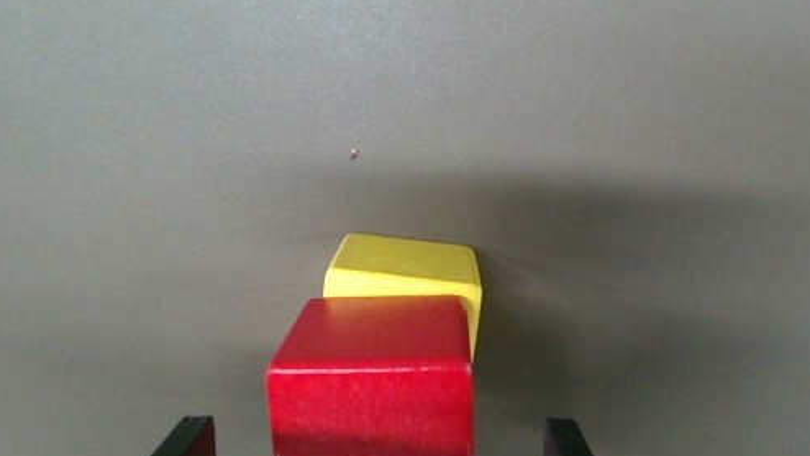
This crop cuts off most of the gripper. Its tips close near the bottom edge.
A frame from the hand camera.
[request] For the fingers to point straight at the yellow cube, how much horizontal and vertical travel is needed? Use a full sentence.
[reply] The alignment correction needed for the yellow cube in the gripper frame is 6 millimetres to the right and 34 millimetres up.
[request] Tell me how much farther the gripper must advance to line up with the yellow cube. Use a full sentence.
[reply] Only counting the approach direction, the yellow cube is forward of the fingertip plane by 43 millimetres.
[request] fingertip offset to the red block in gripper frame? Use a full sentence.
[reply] Seen from the gripper's frame, the fingertips reach the red block by moving 1 millimetre to the left, 10 millimetres up and 12 millimetres back.
